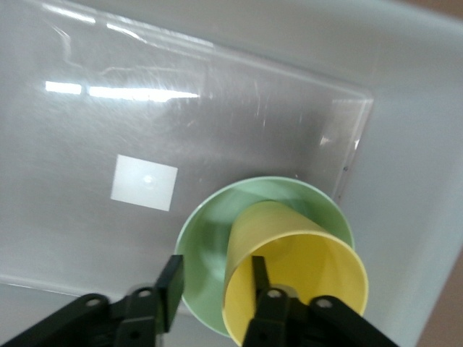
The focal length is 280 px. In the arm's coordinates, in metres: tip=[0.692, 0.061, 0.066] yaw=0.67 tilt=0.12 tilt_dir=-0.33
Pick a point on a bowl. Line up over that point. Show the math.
Bowl: pixel (206, 235)
Spot straight below the gripper: (216, 282)
Error right in the image ~ -0.007 m
Error up in the image ~ 0.008 m
Image right, in the arm's axes = (cos(yaw), sin(yaw)) = (cos(0.67), sin(0.67)) = (0.784, 0.621)
Image up, in the arm's axes = (-sin(yaw), cos(yaw)) = (-0.621, 0.784)
Move = error right * image right + error up * image up = -0.007 * (0.784, 0.621) + 0.008 * (-0.621, 0.784) = (-0.010, 0.002) m
Goal = tip + move = (0.692, 0.061) + (-0.010, 0.002) = (0.682, 0.063) m
Length of the move = sqrt((-0.010)**2 + 0.002**2) = 0.010 m
Lined up to begin with (within 0.02 m)? 0.010 < 0.02, so yes
